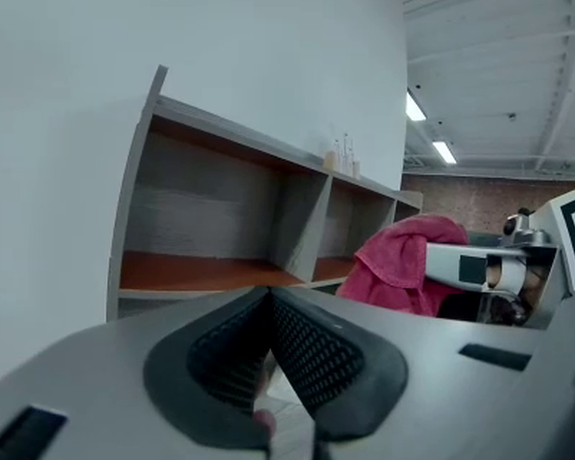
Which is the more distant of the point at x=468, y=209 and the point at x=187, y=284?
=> the point at x=468, y=209
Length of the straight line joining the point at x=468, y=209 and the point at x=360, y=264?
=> 6538 mm
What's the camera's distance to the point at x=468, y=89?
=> 1967 mm
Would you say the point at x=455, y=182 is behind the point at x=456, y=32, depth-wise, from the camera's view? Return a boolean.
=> true
